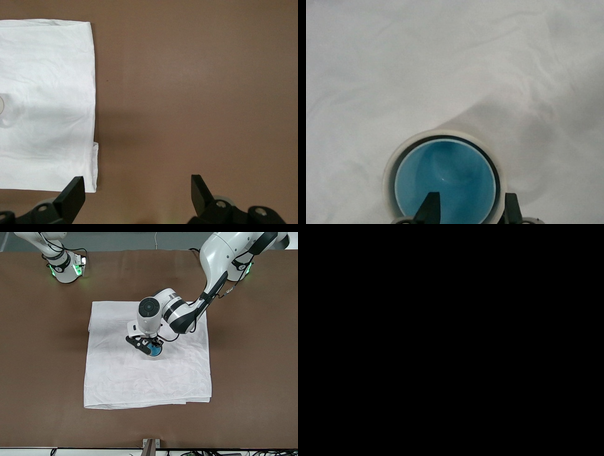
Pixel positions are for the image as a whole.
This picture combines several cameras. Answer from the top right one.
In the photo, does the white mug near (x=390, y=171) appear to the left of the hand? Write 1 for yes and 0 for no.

1

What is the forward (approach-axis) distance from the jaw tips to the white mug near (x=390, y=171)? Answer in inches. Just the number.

0.7

